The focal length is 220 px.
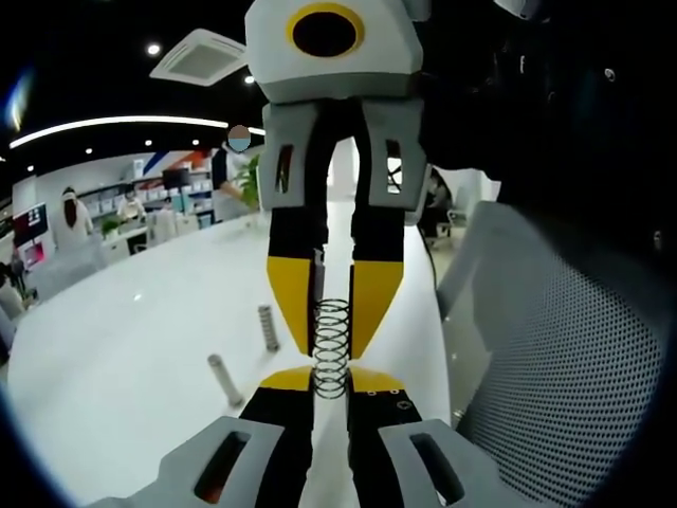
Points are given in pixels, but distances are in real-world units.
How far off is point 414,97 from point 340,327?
12.0 centimetres

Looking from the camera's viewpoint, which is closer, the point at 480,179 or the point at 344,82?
the point at 344,82

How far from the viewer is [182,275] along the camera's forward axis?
0.474 meters

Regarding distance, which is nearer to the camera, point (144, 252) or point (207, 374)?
point (207, 374)

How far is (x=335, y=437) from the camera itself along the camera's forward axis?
131 mm

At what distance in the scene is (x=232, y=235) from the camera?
2.973ft

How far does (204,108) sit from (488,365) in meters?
4.715

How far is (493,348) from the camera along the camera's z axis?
177 mm

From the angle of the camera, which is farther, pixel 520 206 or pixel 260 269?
pixel 260 269

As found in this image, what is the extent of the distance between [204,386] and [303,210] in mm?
206

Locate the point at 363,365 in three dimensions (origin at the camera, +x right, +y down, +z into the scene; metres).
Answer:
(0.028, 0.106, 0.208)

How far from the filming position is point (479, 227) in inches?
10.94

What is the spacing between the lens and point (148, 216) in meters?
1.938

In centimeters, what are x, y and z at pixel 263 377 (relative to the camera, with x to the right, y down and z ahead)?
(-7.1, 11.6, 19.4)

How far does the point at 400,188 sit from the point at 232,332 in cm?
27.1

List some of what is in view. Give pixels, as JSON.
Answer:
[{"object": "spring", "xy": [333, 355]}, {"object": "table", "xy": [128, 350]}]

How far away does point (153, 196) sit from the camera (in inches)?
115.81

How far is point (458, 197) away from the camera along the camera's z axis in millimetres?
3352
